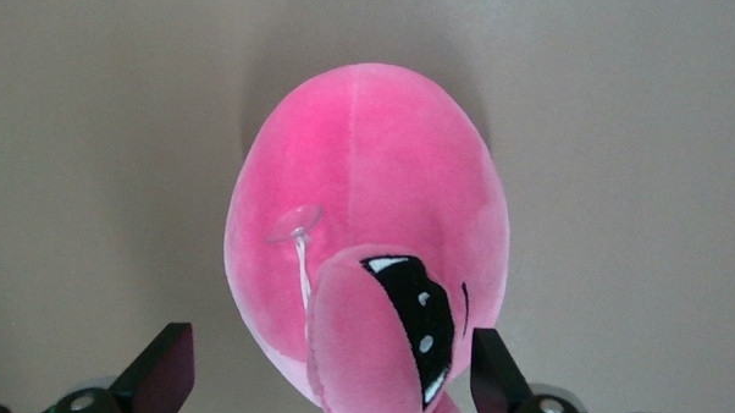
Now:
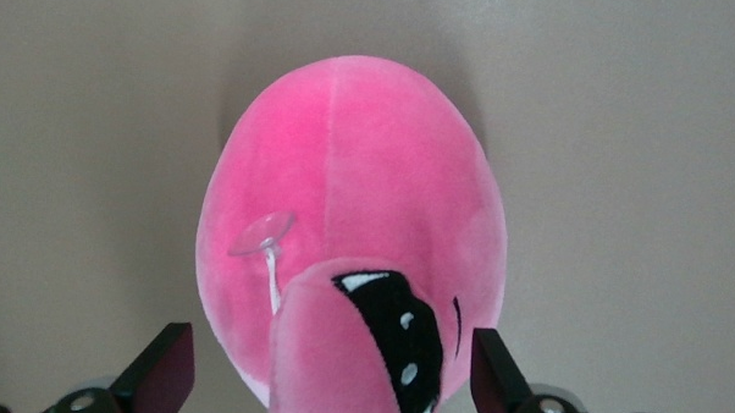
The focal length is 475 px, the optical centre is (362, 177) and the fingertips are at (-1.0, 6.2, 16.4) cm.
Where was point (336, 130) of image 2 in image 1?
[357, 131]
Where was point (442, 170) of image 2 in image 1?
[452, 168]
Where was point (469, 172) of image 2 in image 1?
[476, 171]
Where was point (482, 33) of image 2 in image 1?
[488, 42]
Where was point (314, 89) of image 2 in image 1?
[336, 95]
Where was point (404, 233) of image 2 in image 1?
[419, 225]
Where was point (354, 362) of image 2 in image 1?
[381, 331]
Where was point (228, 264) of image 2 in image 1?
[260, 251]
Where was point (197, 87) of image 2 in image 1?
[219, 89]
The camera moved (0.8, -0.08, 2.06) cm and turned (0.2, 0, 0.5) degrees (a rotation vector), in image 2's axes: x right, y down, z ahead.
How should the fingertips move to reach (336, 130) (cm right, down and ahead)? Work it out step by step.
Same point in image 1: (357, 131)
Lens distortion: small
Corrected for the turn = (357, 131) rotated by (-0.2, 0, -0.5) degrees = (357, 133)
Shift in x = 357 − 336 = 21 px
Pixels from centre = 357 − 362 = -5 px
Depth = (focal length × move right − pixels from centre × move ahead) / shift = (475 × 0.8 − (-5) × 2.06) / 21 = (380 − (-10.3)) / 21 = 390.3 / 21 = 18.6 cm
Right of the camera = (x − centre x) × depth / focal length = (336 − 362) × 18.6 / 475 = -1.0 cm
Down from the camera = (y − centre y) × depth / focal length = (130 − 177) × 18.6 / 475 = -1.8 cm
From the fingertips = (right, down, depth) − fingertips = (-1.0, -1.8, 18.6) − (-1.0, 6.2, 16.4) = (0.0, -8.0, 2.2) cm
Between the fingers? no
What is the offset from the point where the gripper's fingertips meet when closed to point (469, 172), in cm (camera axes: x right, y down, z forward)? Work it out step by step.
Same point in image 1: (476, 171)
Lens distortion: small
Corrected for the turn = (476, 171) rotated by (-0.2, 0, -0.5) degrees = (476, 172)
Shift in x = 476 − 469 = 7 px, too small to triangulate
Depth ≈ 18.6 cm
Right of the camera = (x − centre x) × depth / focal length = (469 − 362) × 18.6 / 475 = 4.2 cm
Down from the camera = (y − centre y) × depth / focal length = (172 − 177) × 18.6 / 475 = -0.2 cm
From the fingertips = (right, down, depth) − fingertips = (4.2, -0.2, 18.6) − (-1.0, 6.2, 16.4) = (5.2, -6.4, 2.2) cm
Between the fingers? no
